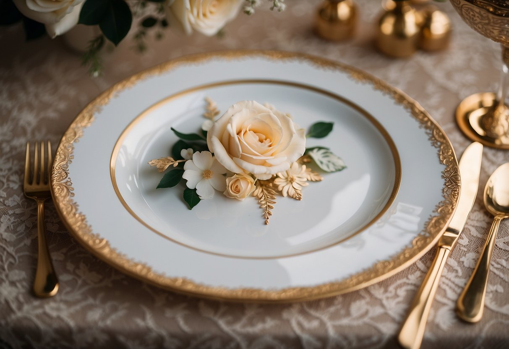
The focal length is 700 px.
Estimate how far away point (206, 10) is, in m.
0.568
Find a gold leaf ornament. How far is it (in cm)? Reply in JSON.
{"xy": [164, 162], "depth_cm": 50.5}
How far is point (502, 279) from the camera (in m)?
0.467
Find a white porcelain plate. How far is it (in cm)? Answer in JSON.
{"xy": [235, 231], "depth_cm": 48.0}
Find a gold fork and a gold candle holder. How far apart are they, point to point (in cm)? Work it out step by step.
Gold fork: at (40, 195), depth ≈ 50.1 cm
Gold candle holder: at (434, 30), depth ≈ 64.5 cm
Difference across the image ≈ 35.0 cm
Depth difference = 64.5 - 50.1 = 14.4 cm
Total distance = √(difference across the image² + depth difference²) = √(35.0² + 14.4²) = 37.8 cm
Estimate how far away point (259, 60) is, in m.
0.597
